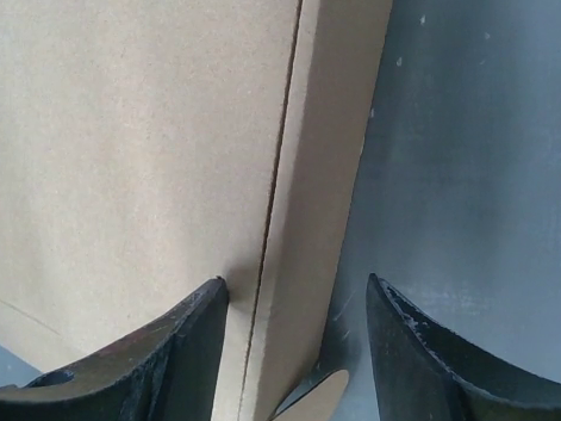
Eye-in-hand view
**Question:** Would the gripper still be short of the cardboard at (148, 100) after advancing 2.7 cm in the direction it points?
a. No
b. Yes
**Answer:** b. Yes

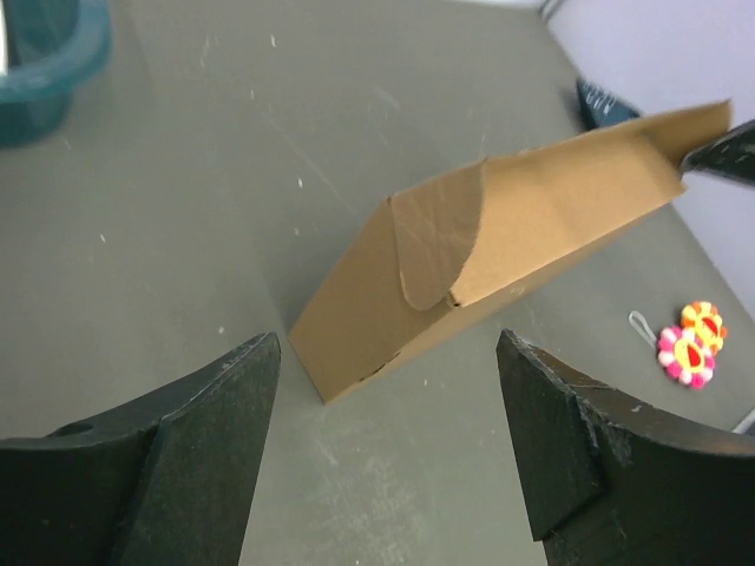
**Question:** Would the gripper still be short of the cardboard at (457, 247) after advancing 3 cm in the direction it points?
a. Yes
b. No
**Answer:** a. Yes

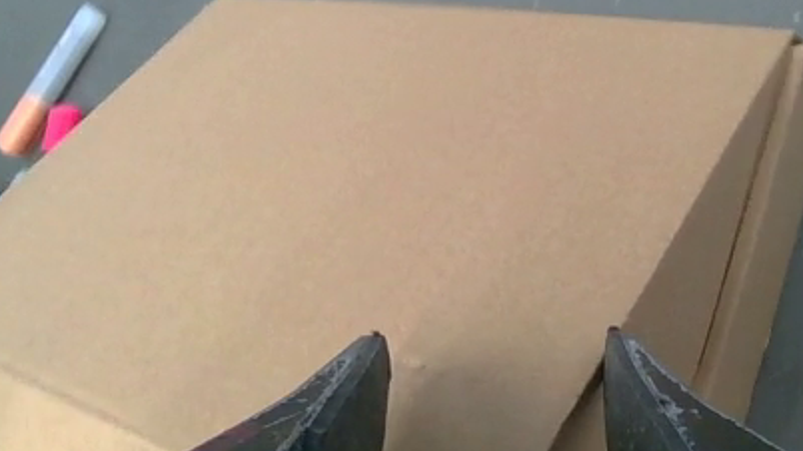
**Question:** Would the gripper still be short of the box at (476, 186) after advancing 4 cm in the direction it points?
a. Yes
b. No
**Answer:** a. Yes

